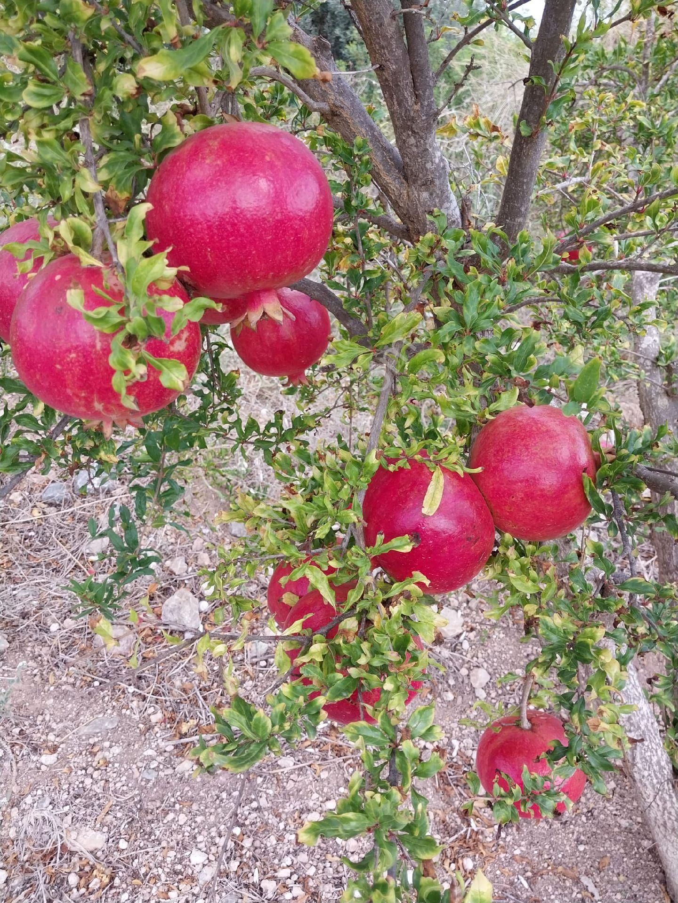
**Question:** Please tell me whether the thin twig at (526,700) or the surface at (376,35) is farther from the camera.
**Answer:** thin twig at (526,700)

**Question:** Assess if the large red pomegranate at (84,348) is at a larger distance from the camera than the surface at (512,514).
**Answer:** Nope.

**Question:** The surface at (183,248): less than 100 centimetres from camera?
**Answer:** Yep.

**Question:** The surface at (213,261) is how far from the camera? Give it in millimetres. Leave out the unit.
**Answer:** 448

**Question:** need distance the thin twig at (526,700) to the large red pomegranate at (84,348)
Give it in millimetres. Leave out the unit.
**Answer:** 473

